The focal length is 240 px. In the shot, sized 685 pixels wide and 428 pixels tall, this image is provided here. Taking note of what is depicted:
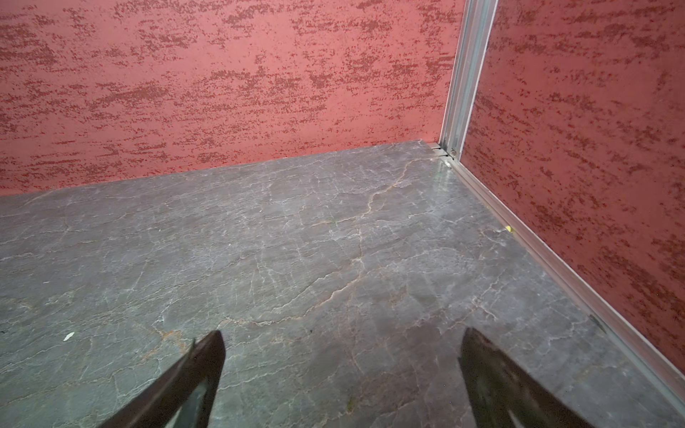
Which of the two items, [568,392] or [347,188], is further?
[347,188]

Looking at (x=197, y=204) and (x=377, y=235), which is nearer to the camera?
(x=377, y=235)

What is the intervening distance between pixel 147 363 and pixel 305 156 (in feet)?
1.11

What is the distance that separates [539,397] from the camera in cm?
6.2

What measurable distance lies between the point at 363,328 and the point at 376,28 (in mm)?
391

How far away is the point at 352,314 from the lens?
0.21 metres

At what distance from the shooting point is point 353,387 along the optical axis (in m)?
0.17

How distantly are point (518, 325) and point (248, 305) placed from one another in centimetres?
23.4

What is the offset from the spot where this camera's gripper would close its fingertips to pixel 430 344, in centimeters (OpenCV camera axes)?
(7.4, 5.1, 9.6)

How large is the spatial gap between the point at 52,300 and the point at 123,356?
0.416 feet

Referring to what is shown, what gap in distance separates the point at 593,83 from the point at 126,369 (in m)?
0.49

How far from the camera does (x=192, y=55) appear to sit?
355mm

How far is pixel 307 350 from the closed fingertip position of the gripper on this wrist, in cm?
11.7

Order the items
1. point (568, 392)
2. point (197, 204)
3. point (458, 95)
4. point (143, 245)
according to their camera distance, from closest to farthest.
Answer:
point (568, 392) < point (143, 245) < point (197, 204) < point (458, 95)

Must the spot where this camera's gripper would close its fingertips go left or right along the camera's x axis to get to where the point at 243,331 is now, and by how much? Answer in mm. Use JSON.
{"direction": "left", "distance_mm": 81}

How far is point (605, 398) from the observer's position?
15.8 cm

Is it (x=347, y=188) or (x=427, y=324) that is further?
(x=347, y=188)

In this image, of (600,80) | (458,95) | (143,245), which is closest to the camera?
(600,80)

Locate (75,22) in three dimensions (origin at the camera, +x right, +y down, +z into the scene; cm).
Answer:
(-34.9, -23.0, 31.8)

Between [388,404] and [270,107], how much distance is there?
1.333 ft

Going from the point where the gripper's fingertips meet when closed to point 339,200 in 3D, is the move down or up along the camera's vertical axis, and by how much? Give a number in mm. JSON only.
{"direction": "up", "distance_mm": 60}

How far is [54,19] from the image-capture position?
12.36 inches

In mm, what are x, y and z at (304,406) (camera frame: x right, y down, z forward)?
(-24, 129, 167)

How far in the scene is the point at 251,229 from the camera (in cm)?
30.8

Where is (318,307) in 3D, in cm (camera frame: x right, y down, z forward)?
(-1.8, 8.6, 22.1)

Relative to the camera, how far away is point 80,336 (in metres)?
0.22

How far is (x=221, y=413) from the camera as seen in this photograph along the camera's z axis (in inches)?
6.56
